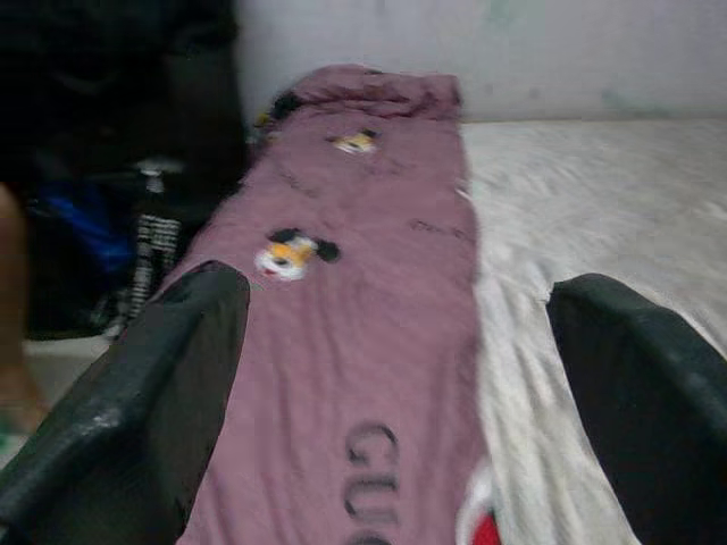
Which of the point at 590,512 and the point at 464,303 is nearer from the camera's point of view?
the point at 590,512

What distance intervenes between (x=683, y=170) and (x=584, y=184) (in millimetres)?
221

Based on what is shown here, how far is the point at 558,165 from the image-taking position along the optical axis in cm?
97.0

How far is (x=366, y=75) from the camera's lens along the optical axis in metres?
1.179

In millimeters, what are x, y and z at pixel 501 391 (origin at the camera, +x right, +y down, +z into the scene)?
(140, 126, 475)

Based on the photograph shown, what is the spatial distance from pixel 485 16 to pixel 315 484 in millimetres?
1159

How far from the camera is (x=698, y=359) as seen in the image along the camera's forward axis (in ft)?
0.210

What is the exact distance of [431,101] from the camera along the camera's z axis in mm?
1146

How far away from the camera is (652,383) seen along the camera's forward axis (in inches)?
2.65

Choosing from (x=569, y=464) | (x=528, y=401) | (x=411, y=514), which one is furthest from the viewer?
(x=528, y=401)

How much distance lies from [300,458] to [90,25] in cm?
86.2

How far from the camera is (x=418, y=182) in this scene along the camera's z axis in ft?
2.804

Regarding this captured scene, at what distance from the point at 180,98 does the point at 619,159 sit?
0.939 m

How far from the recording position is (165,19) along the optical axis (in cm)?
84.0

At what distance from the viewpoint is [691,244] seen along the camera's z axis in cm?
69.4

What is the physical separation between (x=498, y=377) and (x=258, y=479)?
0.263 m

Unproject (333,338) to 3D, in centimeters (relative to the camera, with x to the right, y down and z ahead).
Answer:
(-3.4, 7.8, 51.2)

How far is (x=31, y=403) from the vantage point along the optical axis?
2.888 ft

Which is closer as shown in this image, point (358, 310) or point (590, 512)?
point (590, 512)

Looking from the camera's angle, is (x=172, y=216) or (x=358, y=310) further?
(x=172, y=216)

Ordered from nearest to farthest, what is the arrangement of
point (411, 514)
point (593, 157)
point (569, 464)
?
point (411, 514)
point (569, 464)
point (593, 157)

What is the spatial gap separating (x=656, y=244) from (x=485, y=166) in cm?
38.3

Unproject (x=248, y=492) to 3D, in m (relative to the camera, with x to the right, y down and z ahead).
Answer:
(-0.091, 0.175, 0.361)
